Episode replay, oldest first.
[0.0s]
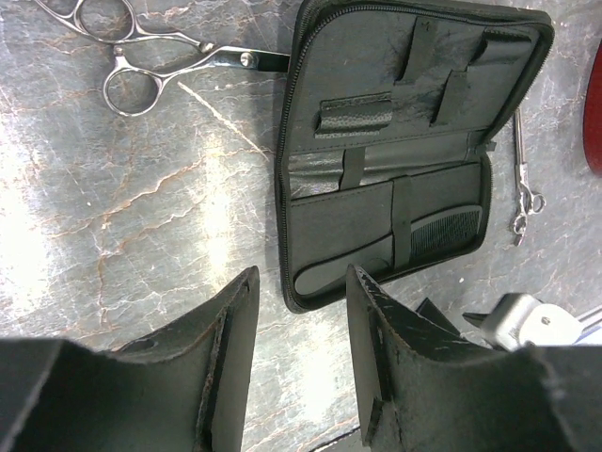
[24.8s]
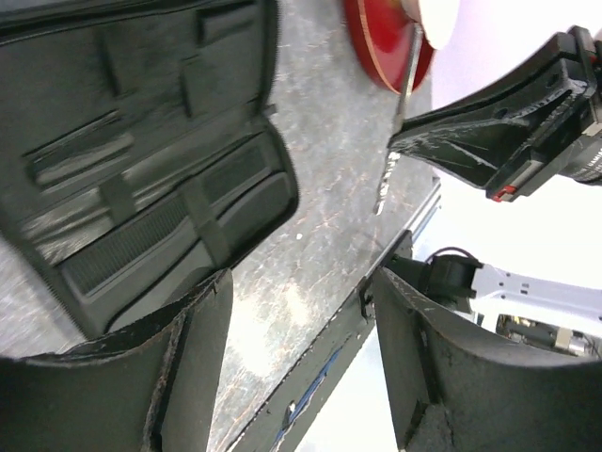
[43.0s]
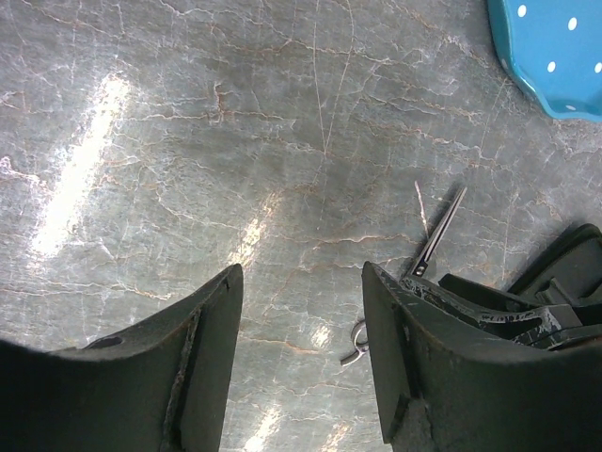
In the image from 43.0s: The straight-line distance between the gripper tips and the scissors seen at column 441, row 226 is 176 mm.
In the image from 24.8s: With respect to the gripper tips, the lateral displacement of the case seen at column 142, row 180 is 105 mm to the left.
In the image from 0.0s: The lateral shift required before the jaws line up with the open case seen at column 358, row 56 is 32 mm to the right.
